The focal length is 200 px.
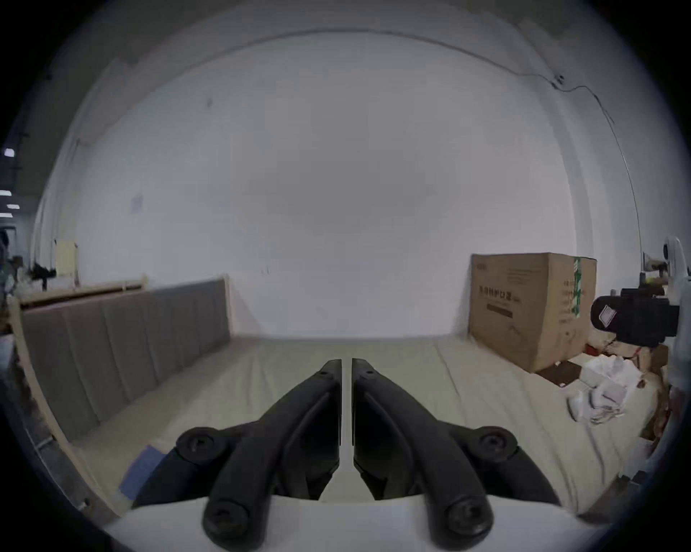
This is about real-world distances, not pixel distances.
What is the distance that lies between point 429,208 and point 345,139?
2.217ft

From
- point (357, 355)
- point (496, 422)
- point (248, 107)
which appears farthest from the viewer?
point (248, 107)

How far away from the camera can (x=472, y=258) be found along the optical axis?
3.737ft

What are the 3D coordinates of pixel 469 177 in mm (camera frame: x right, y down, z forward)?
(824, -665, 1098)

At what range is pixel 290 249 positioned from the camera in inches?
44.90

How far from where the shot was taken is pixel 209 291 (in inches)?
37.18

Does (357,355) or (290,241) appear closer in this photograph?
(357,355)

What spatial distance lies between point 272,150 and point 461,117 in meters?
1.378

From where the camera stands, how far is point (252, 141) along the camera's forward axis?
1081mm

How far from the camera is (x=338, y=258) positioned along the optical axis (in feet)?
3.756

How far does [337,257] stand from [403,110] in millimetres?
1127

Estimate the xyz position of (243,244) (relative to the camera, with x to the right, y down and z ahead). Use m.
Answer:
(-0.625, -0.200, 1.137)

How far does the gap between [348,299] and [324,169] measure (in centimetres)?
78.2

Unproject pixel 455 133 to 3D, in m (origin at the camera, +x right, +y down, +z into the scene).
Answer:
(0.769, -1.004, 1.068)

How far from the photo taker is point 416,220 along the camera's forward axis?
112.9 cm

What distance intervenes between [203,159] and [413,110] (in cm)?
152.9

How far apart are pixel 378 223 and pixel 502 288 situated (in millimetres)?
765

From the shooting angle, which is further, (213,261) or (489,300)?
(213,261)

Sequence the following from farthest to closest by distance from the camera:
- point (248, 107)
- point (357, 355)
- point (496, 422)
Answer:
1. point (248, 107)
2. point (357, 355)
3. point (496, 422)

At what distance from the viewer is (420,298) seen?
1159 millimetres

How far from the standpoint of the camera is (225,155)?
42.77 inches

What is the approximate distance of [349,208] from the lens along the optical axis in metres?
1.124
